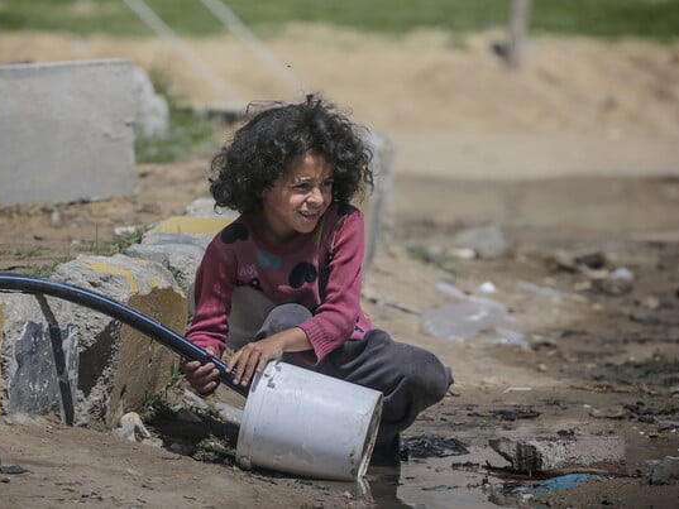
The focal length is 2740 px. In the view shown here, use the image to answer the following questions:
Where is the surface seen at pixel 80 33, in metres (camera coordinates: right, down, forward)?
(-3.11, -2.65, 32.83)

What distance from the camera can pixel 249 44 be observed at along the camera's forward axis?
31.8 m

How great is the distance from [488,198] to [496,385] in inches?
512

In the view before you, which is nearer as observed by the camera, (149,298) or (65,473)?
(65,473)

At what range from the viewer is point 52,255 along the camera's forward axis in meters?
9.93

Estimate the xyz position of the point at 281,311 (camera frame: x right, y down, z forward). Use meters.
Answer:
(-0.17, 0.17, 8.05)

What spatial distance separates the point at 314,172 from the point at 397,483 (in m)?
0.96

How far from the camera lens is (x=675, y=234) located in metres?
21.2

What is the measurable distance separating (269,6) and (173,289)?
3039 centimetres

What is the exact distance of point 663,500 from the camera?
25.2ft

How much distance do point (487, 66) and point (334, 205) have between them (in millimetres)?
24036

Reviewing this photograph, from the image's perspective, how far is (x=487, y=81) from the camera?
31.8m

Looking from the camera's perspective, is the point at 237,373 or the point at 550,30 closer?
the point at 237,373

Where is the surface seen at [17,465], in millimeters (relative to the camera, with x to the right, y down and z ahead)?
(-837, 548, 7106)

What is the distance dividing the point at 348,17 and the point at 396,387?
29.7 meters

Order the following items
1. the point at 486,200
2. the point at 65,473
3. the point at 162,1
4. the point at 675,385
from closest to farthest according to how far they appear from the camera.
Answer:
the point at 65,473 < the point at 675,385 < the point at 486,200 < the point at 162,1

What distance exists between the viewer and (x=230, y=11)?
36401 millimetres

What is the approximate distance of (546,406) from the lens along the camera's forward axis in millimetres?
10214

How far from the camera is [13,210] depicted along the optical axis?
12.4 m

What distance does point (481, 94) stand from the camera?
31.5 metres

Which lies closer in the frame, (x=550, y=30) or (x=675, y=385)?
(x=675, y=385)

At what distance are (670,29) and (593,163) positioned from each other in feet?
35.4

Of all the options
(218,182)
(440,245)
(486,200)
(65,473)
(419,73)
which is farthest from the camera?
(419,73)
